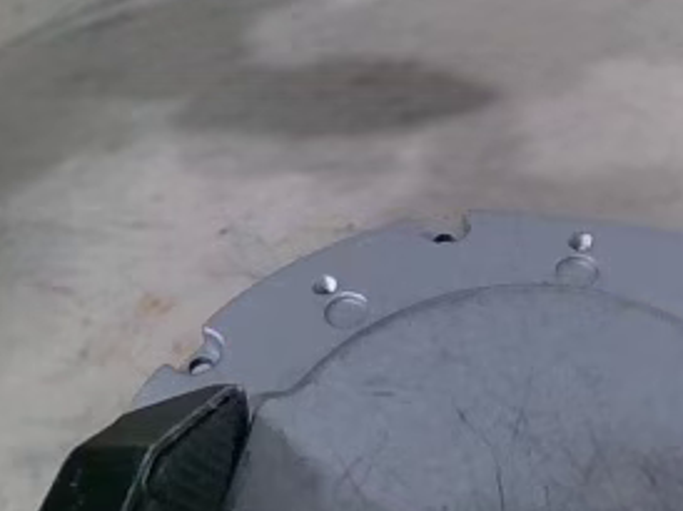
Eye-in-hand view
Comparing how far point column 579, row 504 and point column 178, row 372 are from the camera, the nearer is point column 579, row 504.
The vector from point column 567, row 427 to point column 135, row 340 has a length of 0.10 m.
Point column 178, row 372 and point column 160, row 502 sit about 0.04 m from each other.
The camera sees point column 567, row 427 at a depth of 0.10 m.
